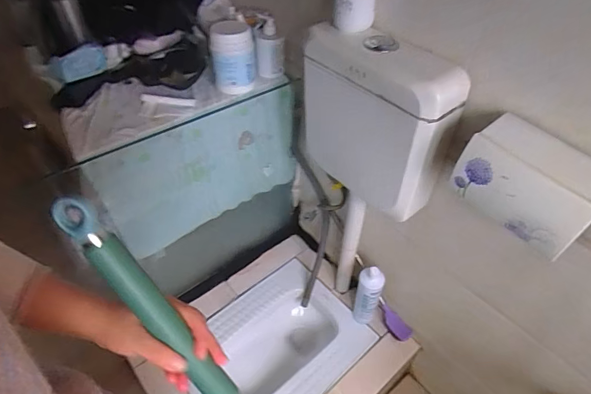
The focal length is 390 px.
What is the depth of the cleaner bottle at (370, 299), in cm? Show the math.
Opposite edges: (374, 266), (362, 324)
Actual span ≈ 18.9 cm
Apparent span = √((374 − 362)² + (324 − 266)²) = 59 px
Distance = focal length × actual span / apparent span = 390 × 18.9 / 59 = 124.9 cm
